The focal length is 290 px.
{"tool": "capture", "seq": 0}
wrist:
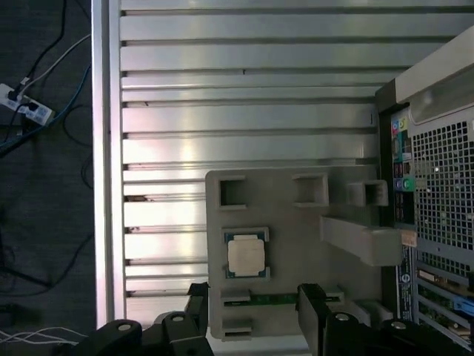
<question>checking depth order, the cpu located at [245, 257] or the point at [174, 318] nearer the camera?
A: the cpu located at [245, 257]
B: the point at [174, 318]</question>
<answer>B</answer>
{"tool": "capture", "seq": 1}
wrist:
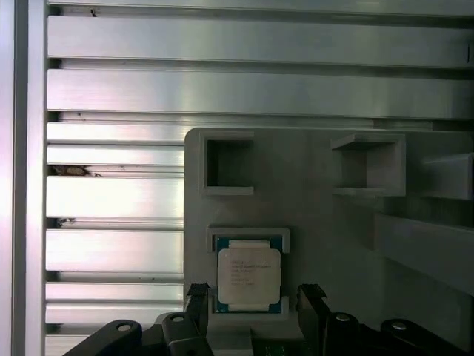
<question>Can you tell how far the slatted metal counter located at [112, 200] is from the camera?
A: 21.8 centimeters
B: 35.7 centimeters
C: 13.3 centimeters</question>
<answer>A</answer>
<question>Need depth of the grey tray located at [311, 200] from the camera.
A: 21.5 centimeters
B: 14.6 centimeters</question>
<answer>A</answer>
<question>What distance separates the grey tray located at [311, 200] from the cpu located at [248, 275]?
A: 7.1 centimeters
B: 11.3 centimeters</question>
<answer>A</answer>
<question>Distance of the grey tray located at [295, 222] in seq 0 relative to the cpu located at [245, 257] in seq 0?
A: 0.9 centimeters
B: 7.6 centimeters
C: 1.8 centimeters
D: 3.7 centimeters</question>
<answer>B</answer>
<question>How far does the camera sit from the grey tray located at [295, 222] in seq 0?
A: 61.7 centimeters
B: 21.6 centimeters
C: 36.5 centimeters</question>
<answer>C</answer>
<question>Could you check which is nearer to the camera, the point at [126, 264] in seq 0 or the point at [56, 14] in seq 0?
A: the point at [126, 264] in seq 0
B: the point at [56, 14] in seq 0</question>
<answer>A</answer>
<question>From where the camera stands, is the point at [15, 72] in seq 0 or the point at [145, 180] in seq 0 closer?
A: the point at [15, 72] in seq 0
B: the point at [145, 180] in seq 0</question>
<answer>B</answer>
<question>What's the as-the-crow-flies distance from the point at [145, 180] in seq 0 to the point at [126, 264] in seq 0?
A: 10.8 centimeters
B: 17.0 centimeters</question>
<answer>A</answer>
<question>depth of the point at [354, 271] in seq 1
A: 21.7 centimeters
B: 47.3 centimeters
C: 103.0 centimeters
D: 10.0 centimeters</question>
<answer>A</answer>
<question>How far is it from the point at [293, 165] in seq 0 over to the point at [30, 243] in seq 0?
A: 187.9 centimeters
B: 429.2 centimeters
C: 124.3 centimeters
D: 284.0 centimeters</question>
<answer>C</answer>
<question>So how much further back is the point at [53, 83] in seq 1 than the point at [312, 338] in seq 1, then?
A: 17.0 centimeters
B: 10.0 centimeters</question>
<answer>B</answer>
